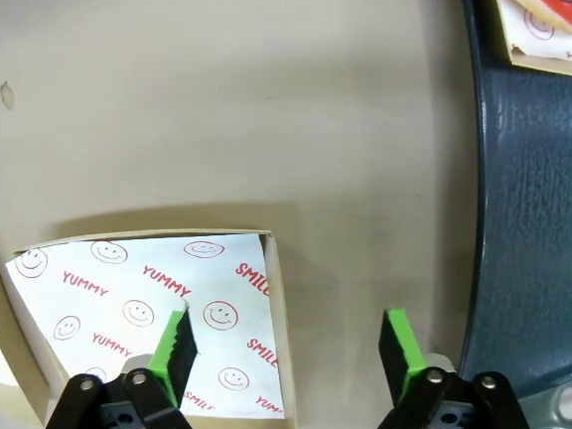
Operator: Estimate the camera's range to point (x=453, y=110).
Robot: roughly 14.4 cm
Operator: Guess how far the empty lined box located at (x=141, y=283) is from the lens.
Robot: roughly 17.2 cm
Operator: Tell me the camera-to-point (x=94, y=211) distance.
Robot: roughly 16.5 cm
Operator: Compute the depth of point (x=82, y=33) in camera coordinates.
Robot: roughly 14.0 cm
